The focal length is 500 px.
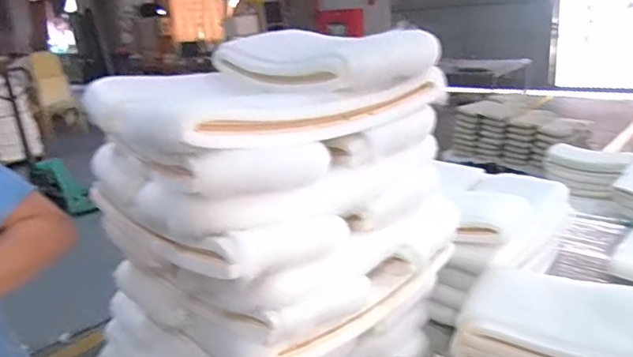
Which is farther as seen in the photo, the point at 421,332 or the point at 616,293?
the point at 421,332

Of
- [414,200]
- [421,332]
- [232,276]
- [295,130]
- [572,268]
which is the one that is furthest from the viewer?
[572,268]

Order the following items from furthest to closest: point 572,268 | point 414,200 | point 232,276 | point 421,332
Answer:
point 572,268
point 421,332
point 414,200
point 232,276

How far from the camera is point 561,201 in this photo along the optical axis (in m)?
1.21

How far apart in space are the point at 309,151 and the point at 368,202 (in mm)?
134

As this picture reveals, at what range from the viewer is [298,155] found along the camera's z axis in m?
0.64

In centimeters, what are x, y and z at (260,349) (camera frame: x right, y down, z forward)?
(-7.0, 21.3, 62.5)

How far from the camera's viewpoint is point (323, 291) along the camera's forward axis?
680 mm

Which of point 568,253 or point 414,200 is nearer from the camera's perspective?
point 414,200

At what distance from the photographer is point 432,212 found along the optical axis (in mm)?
837

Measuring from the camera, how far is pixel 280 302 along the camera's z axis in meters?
0.62

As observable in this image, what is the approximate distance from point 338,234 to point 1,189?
0.53 metres

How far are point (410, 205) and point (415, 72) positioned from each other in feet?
0.68

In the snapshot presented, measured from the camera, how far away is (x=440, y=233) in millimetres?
860

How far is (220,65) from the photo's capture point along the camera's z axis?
95.6cm

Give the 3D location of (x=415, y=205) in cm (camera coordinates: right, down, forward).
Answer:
(15.9, 4.4, 80.6)

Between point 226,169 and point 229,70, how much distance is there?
1.347ft

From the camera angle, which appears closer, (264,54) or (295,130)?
(295,130)

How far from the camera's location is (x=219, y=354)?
714 millimetres

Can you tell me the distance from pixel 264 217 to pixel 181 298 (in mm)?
257

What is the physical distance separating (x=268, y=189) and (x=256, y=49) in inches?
15.09

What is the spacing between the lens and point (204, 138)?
557mm

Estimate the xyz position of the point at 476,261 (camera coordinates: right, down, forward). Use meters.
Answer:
(0.317, 0.164, 0.998)
